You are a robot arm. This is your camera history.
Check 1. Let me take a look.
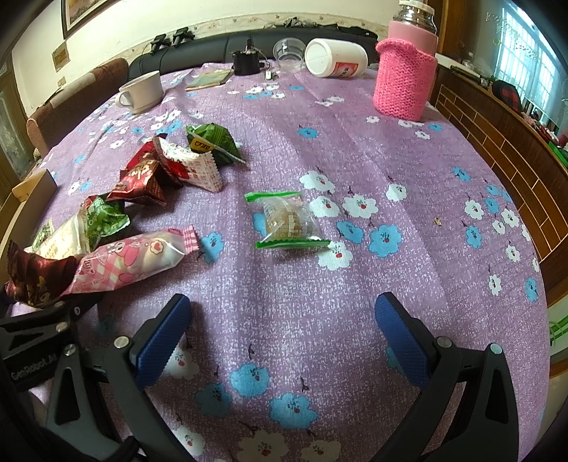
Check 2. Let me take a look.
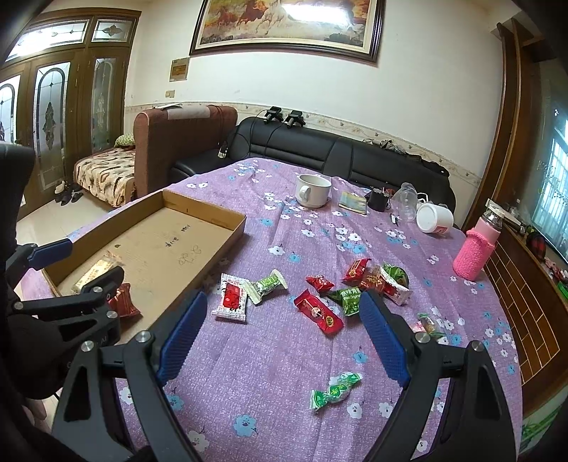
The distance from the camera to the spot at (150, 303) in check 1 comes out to eleven centimetres.
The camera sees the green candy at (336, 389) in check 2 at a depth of seventeen centimetres.
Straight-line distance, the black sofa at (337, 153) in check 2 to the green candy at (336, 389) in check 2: one hundred fifty-three centimetres.
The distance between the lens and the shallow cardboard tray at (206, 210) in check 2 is thirty-nine centimetres.
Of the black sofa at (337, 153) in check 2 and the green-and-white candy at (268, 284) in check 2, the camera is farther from the black sofa.
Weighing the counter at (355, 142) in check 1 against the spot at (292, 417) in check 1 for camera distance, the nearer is the spot at (292, 417) in check 1.
